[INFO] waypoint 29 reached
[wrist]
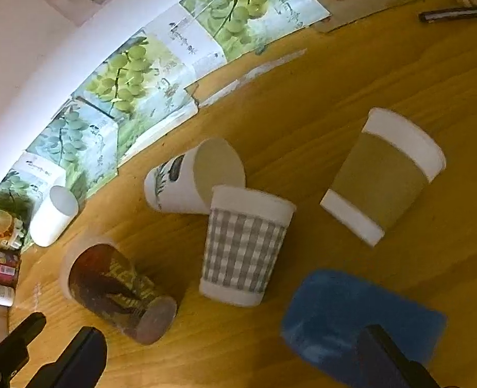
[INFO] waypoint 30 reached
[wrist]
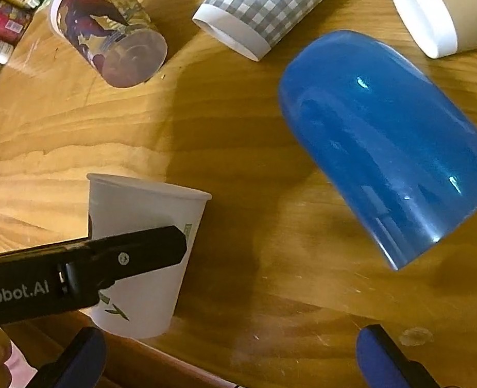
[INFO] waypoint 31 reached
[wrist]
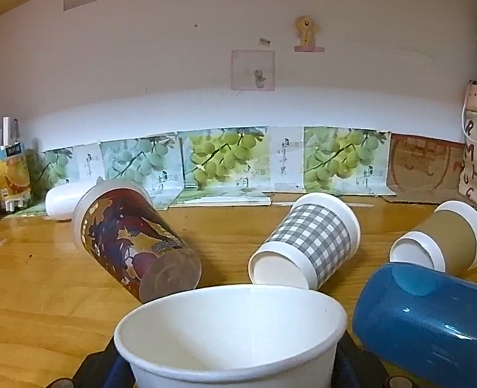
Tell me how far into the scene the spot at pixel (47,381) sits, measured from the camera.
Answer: 15.2 centimeters.
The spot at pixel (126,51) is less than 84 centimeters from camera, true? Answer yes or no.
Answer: Yes.
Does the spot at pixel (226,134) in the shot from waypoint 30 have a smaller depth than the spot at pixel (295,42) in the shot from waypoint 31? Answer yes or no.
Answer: Yes.
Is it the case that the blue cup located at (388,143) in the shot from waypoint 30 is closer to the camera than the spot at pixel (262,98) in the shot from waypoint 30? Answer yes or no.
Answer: Yes.
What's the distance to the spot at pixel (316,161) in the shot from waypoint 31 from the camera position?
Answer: 53.1 centimeters.
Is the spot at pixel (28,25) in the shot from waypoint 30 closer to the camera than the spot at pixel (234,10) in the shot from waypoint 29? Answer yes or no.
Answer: No.
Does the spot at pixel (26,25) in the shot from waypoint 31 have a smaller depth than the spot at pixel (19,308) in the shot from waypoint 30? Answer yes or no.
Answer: No.
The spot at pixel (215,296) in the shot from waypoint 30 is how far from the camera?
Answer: 18.5 centimeters.
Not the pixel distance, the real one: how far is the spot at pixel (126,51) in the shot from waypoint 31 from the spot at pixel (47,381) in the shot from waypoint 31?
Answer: 51.3 centimeters.
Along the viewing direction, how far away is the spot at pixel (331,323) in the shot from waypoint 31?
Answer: 8.5 centimeters.
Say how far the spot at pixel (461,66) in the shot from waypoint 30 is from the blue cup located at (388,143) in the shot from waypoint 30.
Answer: 10.7 centimeters.
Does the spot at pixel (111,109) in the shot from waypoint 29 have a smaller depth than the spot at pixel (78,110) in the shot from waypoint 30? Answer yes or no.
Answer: No.
